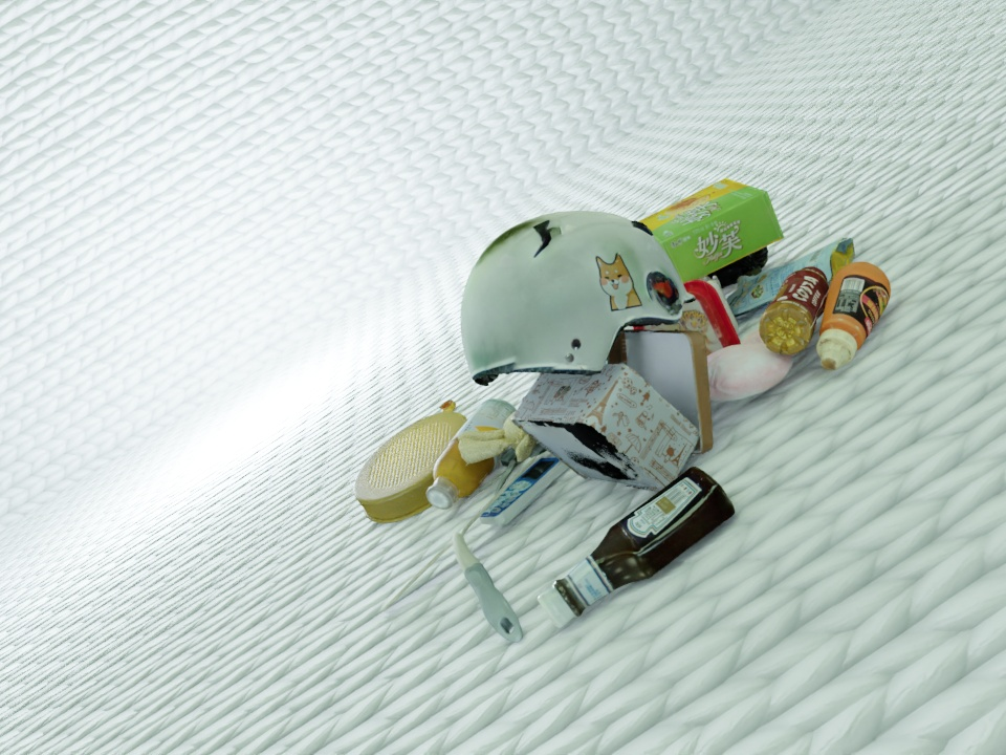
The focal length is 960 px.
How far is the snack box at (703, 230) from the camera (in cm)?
131.5
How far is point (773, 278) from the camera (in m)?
1.247
